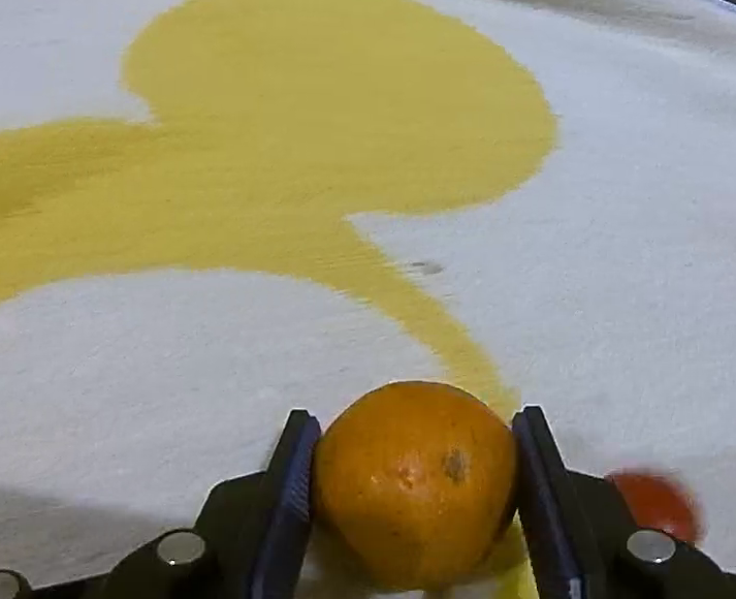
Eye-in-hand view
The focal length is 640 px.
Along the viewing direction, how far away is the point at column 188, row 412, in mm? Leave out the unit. 134
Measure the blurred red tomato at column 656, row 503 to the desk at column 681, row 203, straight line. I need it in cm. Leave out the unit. 11.9
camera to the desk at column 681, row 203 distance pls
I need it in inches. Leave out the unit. 7.6
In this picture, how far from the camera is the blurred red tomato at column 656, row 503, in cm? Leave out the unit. 11.3
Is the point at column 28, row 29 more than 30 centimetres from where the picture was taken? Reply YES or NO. NO.
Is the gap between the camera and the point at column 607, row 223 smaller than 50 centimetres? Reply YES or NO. YES.
